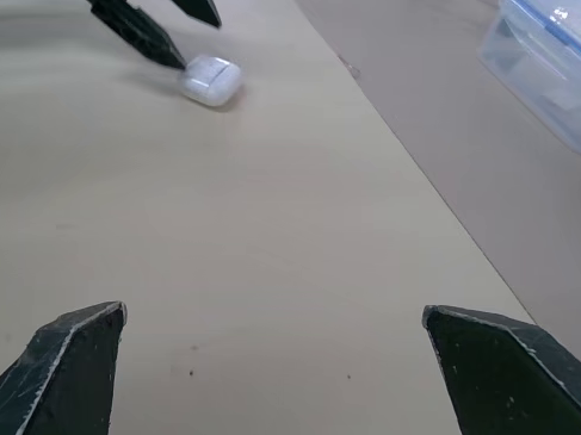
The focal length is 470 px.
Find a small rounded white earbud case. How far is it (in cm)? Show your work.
Pixel: (211, 79)
Edges: (186, 68), (234, 92)
Span in pixels = sqrt((234 - 186)**2 + (92 - 68)**2) = 54 px
Real span ~ 4.1 cm
Distance = focal length * real span / span in pixels = 470 * 4.1 / 54 = 35.7 cm
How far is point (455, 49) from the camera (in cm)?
50.3
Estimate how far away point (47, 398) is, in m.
0.063
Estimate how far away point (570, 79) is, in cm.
41.0
